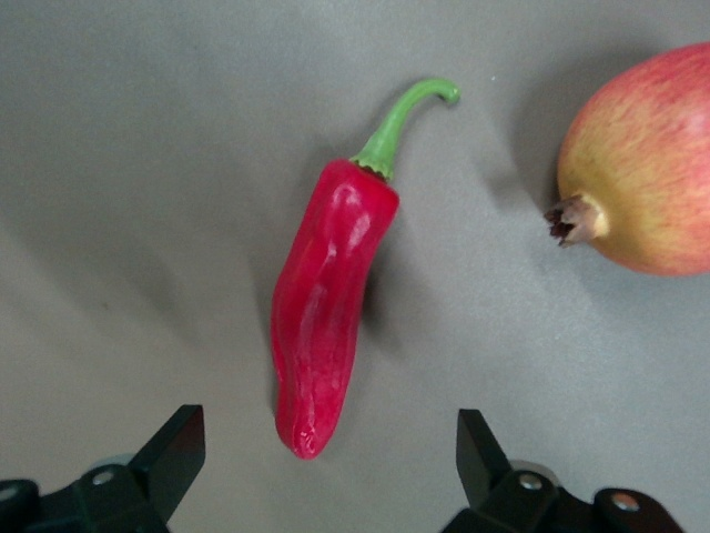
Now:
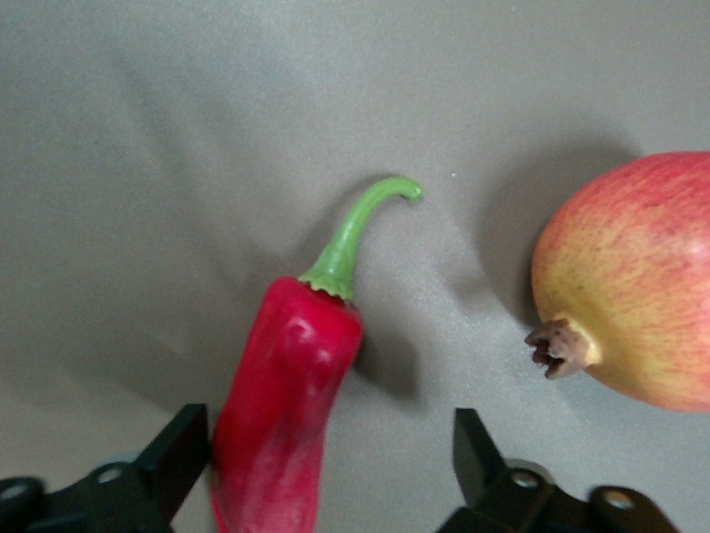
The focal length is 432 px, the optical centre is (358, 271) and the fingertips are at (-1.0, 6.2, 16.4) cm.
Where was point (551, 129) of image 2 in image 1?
[587, 34]
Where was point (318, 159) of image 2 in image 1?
[375, 63]
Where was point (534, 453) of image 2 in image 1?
[553, 339]
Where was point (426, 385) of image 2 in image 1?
[458, 270]
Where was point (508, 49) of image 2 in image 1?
out of view
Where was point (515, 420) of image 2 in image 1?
[538, 307]
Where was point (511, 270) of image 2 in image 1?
[542, 168]
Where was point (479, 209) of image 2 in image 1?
[515, 110]
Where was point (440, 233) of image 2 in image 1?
[478, 132]
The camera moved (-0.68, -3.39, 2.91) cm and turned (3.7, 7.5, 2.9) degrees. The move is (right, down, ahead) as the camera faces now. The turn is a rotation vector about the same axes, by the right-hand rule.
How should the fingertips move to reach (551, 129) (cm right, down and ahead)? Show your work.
Match in image 1: (587, 34)
Lens distortion: small
Without the rotation = (587, 34) rotated by (-3.7, -7.5, -2.9) degrees = (503, 72)
Disparity in y = 72 − 129 = -57 px
Pixels from centre = 72 − 271 = -199 px
Depth = (focal length × move down − pixels from centre × move ahead) ÷ disparity = (432 × (-3.39) − (-199) × 2.91) ÷ (-57) = (-1464.48 − (-579.09)) ÷ (-57) = -885.39 ÷ (-57) = 15.5 cm
Right of the camera = (x − centre x) × depth ÷ focal length = (551 − 358) × 15.5 ÷ 432 = 6.9 cm
Down from the camera = (y − centre y) × depth ÷ focal length = (129 − 271) × 15.5 ÷ 432 = -5.1 cm
From the fingertips = (right, down, depth) − fingertips = (6.9, -5.1, 15.5) − (-1.0, 6.2, 16.4) = (7.9, -11.3, -0.9) cm
Between the fingers? no
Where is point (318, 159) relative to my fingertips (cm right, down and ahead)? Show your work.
Match in image 1: (375, 63)
Lens distortion: small
Without the rotation = (375, 63) rotated by (-3.7, -7.5, -2.9) degrees = (309, 96)
Disparity in y = 96 − 159 = -63 px
Pixels from centre = 96 − 271 = -175 px
Depth = (focal length × move down − pixels from centre × move ahead) ÷ disparity = (432 × (-3.39) − (-175) × 2.91) ÷ (-63) = (-1464.48 − (-509.25)) ÷ (-63) = -955.23 ÷ (-63) = 15.2 cm
Right of the camera = (x − centre x) × depth ÷ focal length = (318 − 358) × 15.2 ÷ 432 = -1.4 cm
Down from the camera = (y − centre y) × depth ÷ focal length = (159 − 271) × 15.2 ÷ 432 = -3.9 cm
From the fingertips = (right, down, depth) − fingertips = (-1.4, -3.9, 15.2) − (-1.0, 6.2, 16.4) = (-0.4, -10.1, -1.2) cm
Between the fingers? no
